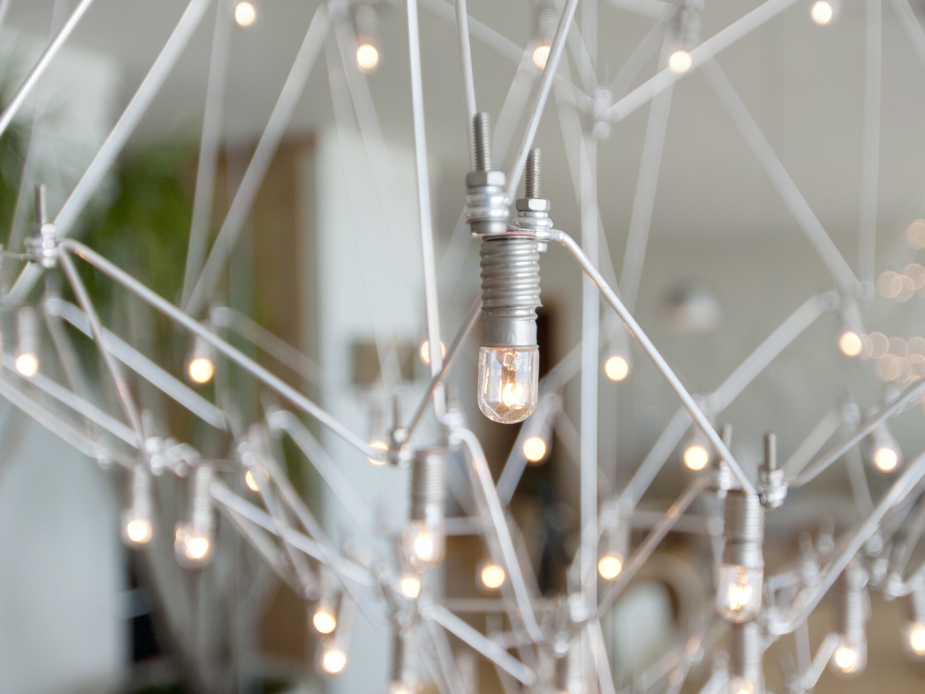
The ribbed metal socket seen at 508,290 is at a depth of 33.3 cm.
Out of the chrome fitting seen at 484,183 and the metal rod seen at 222,345, the one further from the camera is the metal rod.
In reality, the metal rod seen at 222,345 is 0.3 cm wide.
